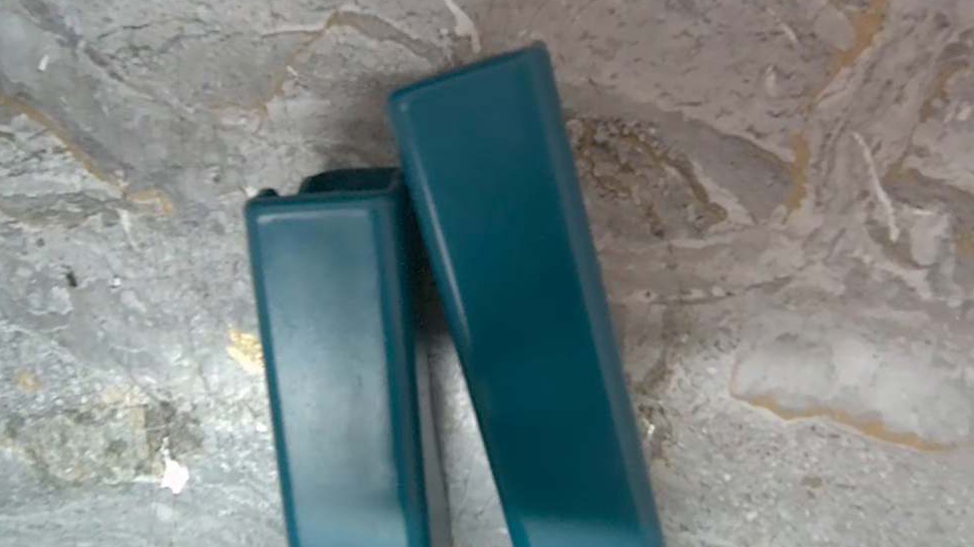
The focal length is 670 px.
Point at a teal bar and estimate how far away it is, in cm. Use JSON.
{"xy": [480, 122], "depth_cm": 10.8}
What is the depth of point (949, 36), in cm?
13.0
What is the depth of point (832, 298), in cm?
14.1
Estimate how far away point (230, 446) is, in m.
0.156
